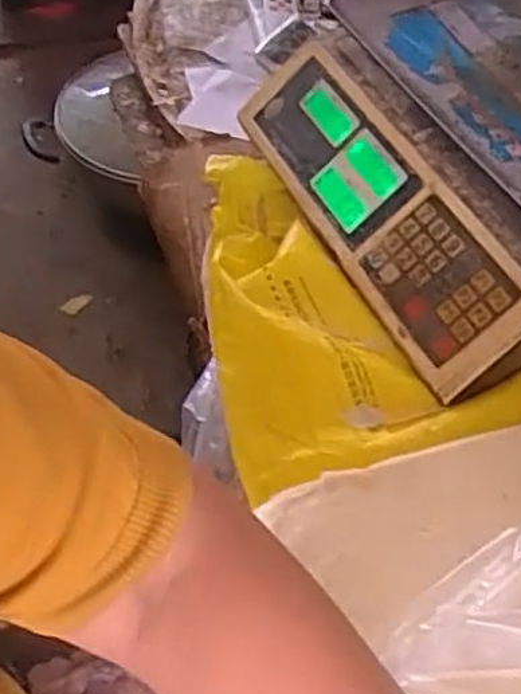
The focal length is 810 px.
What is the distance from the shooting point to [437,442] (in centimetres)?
52.6

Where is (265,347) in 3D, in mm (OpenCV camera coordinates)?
(3, -1, 569)

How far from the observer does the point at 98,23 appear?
1744mm

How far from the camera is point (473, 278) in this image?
54.9 centimetres

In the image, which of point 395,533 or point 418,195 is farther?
point 418,195

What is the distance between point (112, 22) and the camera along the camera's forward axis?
1.74 m

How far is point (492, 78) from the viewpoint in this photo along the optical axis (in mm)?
628

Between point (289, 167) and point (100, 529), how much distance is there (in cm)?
46.1

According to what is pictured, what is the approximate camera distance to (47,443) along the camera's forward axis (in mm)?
260

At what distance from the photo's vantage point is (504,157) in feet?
1.87

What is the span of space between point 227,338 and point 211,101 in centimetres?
34.2

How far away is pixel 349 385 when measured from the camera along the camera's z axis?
560mm

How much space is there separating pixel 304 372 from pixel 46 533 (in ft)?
1.04

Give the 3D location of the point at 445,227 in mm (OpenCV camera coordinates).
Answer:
(131, -85, 570)

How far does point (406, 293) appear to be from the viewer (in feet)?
1.90

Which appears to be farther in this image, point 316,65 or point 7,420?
point 316,65

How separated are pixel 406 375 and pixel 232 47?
481mm

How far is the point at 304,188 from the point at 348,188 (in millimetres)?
40

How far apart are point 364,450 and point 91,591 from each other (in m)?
0.28

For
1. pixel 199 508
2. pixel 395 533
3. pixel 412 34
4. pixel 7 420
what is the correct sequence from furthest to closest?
1. pixel 412 34
2. pixel 395 533
3. pixel 199 508
4. pixel 7 420

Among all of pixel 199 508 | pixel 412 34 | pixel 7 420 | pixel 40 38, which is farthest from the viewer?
pixel 40 38

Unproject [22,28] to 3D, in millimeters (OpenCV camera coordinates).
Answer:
(-548, -732, 1827)

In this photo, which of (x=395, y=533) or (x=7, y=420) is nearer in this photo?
(x=7, y=420)
